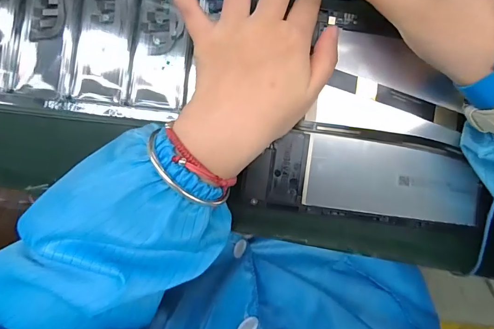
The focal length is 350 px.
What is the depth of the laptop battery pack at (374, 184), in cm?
25.6
